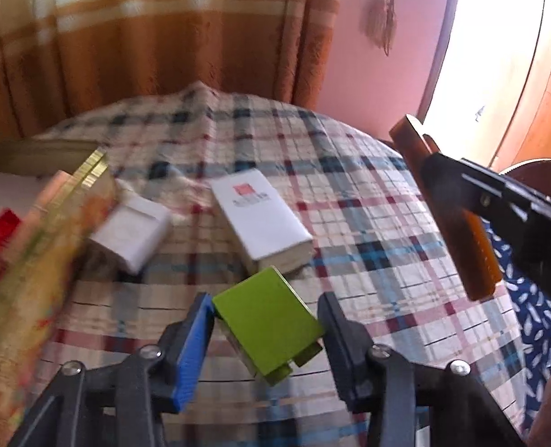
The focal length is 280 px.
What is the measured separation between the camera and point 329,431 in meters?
0.10

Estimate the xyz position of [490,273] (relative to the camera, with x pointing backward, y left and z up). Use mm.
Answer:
(-95, -97, -22)

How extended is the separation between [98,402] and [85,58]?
0.65 m

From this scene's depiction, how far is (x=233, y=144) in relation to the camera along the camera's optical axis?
26.8 cm

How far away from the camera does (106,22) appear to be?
38.1cm

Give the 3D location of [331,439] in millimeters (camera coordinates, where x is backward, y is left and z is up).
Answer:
(-100, -28, -102)

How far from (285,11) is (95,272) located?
57.5 cm

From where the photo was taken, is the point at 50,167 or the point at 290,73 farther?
the point at 290,73

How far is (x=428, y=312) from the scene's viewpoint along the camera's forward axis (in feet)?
0.49

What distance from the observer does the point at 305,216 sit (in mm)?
207

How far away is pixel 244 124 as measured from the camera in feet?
0.96

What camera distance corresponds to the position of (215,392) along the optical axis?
0.373ft

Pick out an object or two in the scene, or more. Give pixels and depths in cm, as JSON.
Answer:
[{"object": "gold tin", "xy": [48, 151], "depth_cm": 17.3}, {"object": "larger white box", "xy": [261, 220], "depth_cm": 16.4}, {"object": "small white box", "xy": [130, 232], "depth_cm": 15.3}, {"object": "green box", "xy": [268, 321], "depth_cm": 10.0}, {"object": "plaid tablecloth", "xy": [363, 245], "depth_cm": 18.9}]

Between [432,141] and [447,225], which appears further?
[432,141]

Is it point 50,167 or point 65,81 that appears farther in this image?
point 65,81

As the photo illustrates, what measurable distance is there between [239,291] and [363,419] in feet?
0.30

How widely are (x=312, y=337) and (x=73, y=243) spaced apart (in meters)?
0.15

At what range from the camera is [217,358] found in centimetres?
12.7
